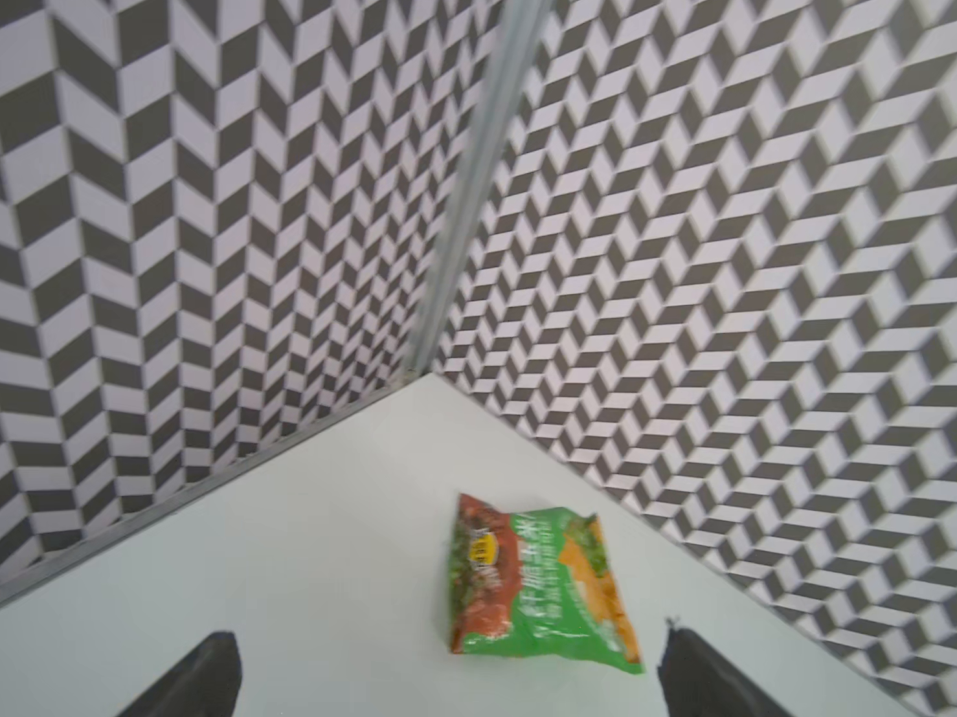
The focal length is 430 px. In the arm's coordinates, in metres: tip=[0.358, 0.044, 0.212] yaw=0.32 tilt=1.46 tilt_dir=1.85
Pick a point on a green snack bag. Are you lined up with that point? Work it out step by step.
Green snack bag: at (535, 601)
Spot straight below the gripper: below the image
Gap right in the image ≈ 0.139 m
Gap up in the image ≈ 0.135 m
Image right, in the arm's axes = (cos(yaw), sin(yaw)) = (cos(0.32), sin(0.32)) = (0.949, 0.315)
Image up, in the arm's axes = (-sin(yaw), cos(yaw)) = (-0.315, 0.949)
Move = gap right · image right + gap up · image up = 0.139 · (0.949, 0.315) + 0.135 · (-0.315, 0.949) = (0.089, 0.172) m
Target = tip + move = (0.358, 0.044) + (0.089, 0.172) = (0.447, 0.216) m
Length of the move = √(0.089² + 0.172²) = 0.194 m
Lined up (within 0.02 m)? 0.194 ≥ 0.02, so no
